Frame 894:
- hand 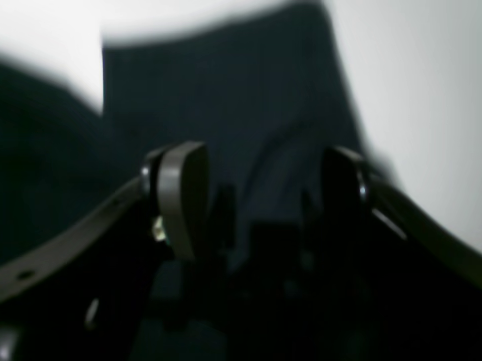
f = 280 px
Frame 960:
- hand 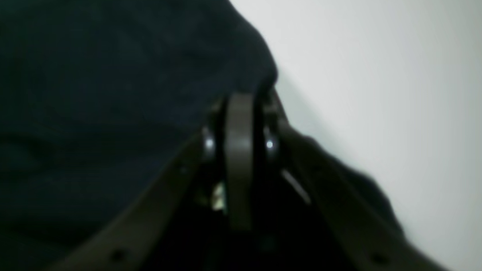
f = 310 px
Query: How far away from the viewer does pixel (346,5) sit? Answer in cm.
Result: Its depth is about 18.6 cm.
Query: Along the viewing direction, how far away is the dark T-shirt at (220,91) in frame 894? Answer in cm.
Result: About 21.4 cm from the camera.
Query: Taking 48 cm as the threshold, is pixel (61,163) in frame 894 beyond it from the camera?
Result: No
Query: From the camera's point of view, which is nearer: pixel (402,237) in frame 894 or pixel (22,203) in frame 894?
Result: Closer: pixel (402,237) in frame 894
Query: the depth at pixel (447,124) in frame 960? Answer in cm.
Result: That's 17.1 cm.
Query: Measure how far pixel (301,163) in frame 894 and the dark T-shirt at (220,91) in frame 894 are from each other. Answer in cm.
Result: It's about 8.4 cm.
